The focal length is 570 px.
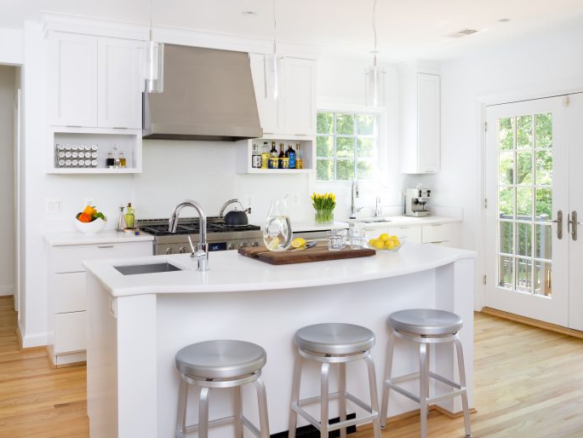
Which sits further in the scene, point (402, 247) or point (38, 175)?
point (38, 175)

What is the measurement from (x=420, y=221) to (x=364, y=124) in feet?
4.32

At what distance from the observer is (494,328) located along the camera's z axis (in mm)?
5200

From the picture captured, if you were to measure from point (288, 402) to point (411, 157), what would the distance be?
13.1 feet

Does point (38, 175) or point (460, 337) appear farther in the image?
point (38, 175)

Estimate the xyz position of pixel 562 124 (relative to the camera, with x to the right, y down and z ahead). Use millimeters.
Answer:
(2393, -832, 4997)

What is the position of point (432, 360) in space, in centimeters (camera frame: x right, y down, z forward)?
(83, 83, 334)

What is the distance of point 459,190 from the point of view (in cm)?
612

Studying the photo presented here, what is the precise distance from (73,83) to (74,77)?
49mm

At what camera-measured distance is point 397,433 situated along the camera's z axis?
3.07 meters

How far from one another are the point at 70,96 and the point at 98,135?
49 centimetres

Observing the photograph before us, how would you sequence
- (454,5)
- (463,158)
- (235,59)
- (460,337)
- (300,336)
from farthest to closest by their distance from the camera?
(463,158) > (235,59) > (454,5) > (460,337) > (300,336)

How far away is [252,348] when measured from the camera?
95.0 inches

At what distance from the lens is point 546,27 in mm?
4903

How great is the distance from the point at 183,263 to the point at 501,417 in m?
2.02

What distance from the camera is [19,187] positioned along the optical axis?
534 cm

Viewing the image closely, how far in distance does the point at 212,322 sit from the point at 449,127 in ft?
14.4

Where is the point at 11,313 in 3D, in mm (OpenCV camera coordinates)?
(-2844, 956, 5872)

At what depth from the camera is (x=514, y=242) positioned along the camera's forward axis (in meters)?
5.53

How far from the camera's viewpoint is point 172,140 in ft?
17.1

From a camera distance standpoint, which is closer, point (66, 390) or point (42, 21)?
point (66, 390)

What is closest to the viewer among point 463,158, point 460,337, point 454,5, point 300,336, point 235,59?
point 300,336

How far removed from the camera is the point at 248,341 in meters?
2.76
